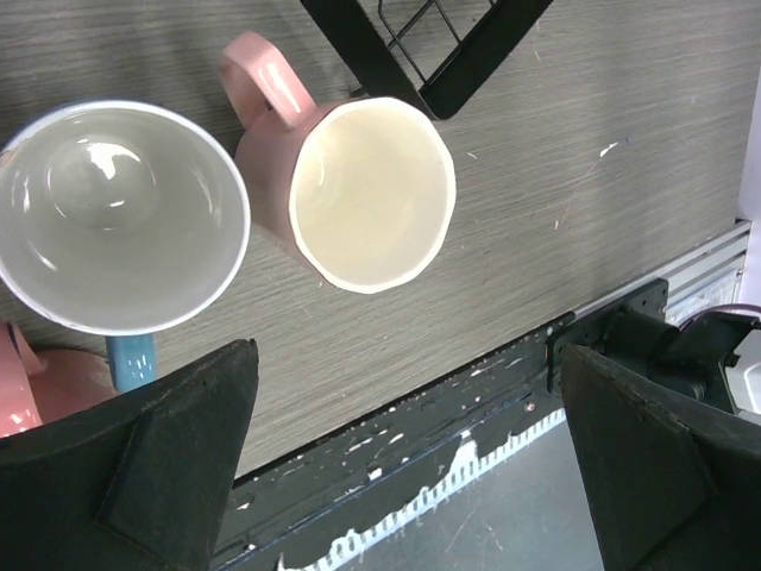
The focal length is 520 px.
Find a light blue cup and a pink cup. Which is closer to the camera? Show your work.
Light blue cup: pixel (117, 217), depth ≈ 25.6 cm
Pink cup: pixel (344, 163), depth ≈ 29.3 cm
Depths: 25.6 < 29.3
Closer to the camera: light blue cup
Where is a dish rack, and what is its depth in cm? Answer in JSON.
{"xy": [414, 38], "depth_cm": 30.9}
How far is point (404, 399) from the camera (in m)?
0.42
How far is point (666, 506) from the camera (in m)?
0.09
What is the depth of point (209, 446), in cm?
11.4
